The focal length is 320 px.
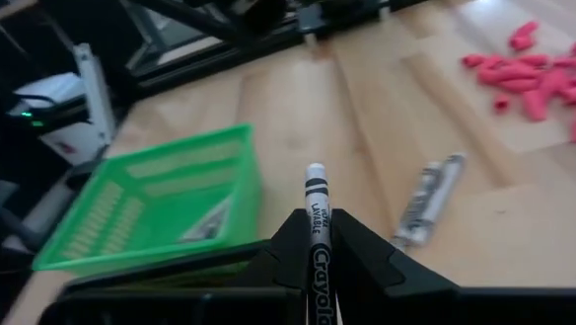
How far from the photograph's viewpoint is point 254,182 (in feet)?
0.865

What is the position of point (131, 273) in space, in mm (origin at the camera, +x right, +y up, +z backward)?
(-94, -67, -193)

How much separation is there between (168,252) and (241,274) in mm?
143

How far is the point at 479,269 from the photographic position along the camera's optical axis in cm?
17.7

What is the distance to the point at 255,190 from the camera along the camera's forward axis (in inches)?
10.47

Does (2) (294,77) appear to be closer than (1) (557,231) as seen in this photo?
No

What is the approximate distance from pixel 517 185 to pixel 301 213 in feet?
0.586

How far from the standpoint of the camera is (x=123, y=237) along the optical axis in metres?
0.286

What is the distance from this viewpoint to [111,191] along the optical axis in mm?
293

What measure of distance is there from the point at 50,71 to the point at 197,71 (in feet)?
6.157

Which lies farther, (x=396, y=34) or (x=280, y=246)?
(x=396, y=34)

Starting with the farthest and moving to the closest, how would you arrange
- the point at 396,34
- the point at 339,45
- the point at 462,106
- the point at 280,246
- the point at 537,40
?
1. the point at 339,45
2. the point at 396,34
3. the point at 537,40
4. the point at 462,106
5. the point at 280,246

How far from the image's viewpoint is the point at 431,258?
19.1 cm

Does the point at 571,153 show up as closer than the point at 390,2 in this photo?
Yes

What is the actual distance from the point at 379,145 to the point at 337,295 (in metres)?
0.199

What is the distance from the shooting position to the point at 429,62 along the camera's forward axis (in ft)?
1.103

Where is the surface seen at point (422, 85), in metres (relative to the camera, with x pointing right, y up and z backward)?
(0.132, 0.075, -0.313)

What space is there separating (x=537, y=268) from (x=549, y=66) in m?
0.185

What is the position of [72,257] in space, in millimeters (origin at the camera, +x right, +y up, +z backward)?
(-164, -72, -243)

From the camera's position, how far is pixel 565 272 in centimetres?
16.3

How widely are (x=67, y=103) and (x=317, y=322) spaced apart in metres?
0.626

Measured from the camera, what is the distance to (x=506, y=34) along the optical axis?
32.6 centimetres

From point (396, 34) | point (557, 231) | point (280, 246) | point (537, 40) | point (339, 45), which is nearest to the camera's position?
point (280, 246)
